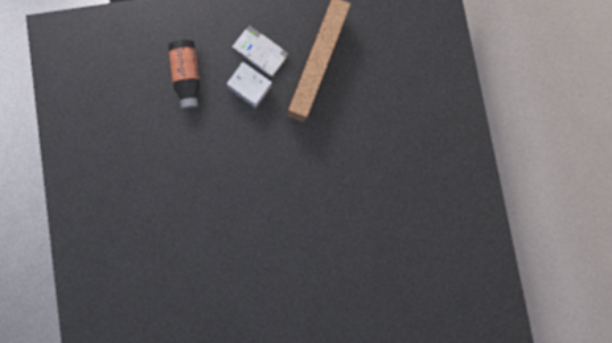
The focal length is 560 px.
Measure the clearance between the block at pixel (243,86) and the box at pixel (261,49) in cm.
1.7 cm
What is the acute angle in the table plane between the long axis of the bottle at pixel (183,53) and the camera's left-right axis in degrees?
82°
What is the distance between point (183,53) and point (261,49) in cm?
14.3 cm
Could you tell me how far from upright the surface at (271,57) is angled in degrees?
90°
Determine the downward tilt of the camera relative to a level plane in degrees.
85°
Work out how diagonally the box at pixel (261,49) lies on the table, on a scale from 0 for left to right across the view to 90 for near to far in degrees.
36°
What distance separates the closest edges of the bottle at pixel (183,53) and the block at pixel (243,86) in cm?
5.0 cm
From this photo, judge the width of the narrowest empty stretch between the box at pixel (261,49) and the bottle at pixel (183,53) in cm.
6.9 cm
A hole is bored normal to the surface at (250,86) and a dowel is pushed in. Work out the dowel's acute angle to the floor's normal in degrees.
0°
